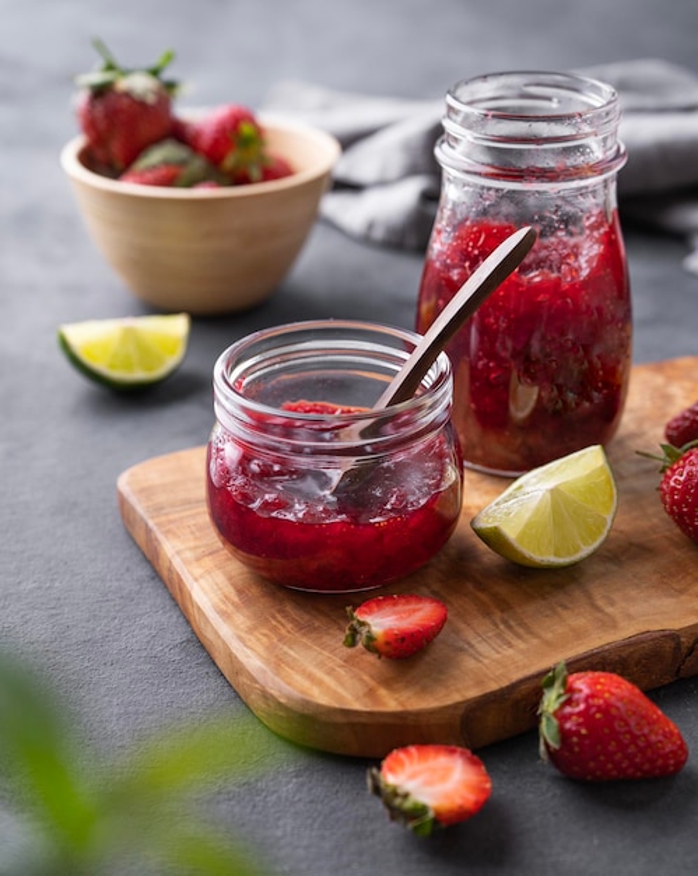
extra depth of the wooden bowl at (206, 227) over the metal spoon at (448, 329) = 20.5cm
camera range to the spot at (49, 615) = 59.6cm
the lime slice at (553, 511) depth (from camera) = 58.4cm
